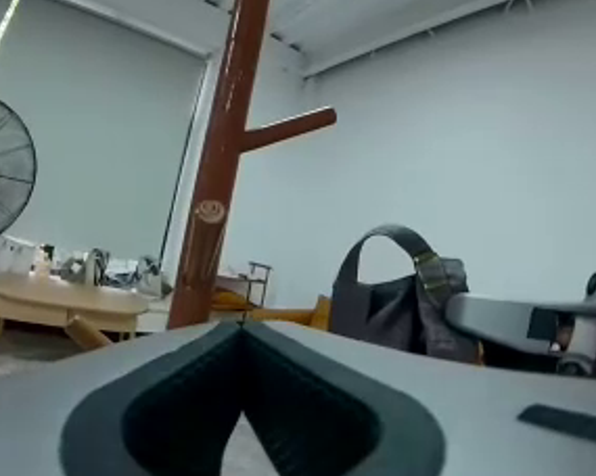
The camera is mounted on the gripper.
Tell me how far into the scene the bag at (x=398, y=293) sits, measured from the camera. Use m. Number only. 0.27
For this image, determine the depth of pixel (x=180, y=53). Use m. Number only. 2.32
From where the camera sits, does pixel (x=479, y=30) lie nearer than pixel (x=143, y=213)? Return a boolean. True
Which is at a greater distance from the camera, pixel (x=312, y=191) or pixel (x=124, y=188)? pixel (x=312, y=191)
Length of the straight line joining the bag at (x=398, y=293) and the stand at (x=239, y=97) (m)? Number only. 0.21
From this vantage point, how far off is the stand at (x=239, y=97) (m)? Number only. 0.24
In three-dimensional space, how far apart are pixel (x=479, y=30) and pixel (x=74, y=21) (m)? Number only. 3.07
